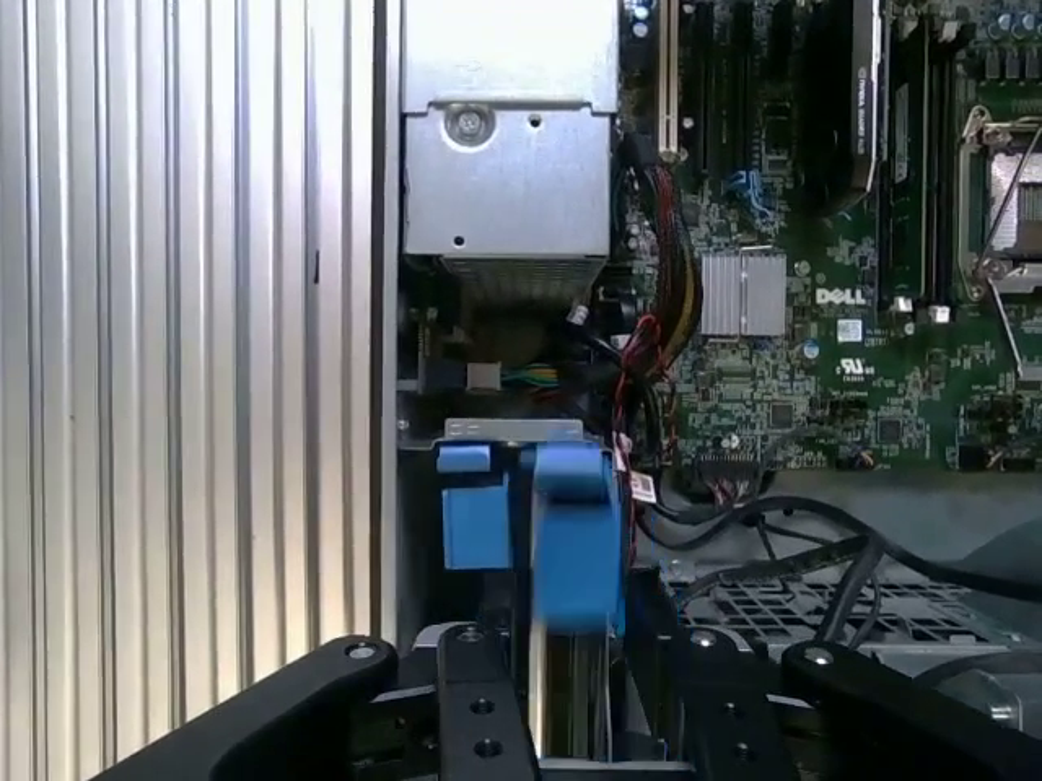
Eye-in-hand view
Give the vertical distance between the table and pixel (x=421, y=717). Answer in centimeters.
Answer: 25.6
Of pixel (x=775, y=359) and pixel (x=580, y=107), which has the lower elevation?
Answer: pixel (x=775, y=359)
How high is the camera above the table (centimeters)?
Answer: 35.9
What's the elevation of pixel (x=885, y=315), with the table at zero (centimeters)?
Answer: 2.3
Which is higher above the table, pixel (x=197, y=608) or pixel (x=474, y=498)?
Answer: pixel (x=474, y=498)
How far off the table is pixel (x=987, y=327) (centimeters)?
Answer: 2.2
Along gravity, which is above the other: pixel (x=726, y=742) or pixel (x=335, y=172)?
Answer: pixel (x=726, y=742)
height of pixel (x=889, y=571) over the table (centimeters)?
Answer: 2.1
